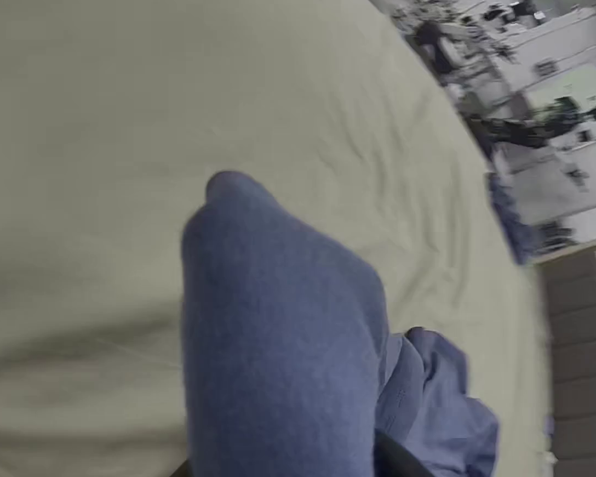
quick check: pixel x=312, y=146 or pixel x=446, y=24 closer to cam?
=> pixel x=312, y=146
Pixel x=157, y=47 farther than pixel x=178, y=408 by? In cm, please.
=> 7 centimeters
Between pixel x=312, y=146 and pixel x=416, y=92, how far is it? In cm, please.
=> 50 centimeters
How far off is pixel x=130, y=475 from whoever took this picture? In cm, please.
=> 11 centimeters
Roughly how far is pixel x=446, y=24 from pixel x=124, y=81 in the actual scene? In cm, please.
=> 431 centimeters
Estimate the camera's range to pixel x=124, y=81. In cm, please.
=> 18 centimeters
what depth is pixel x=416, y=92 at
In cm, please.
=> 64 centimeters
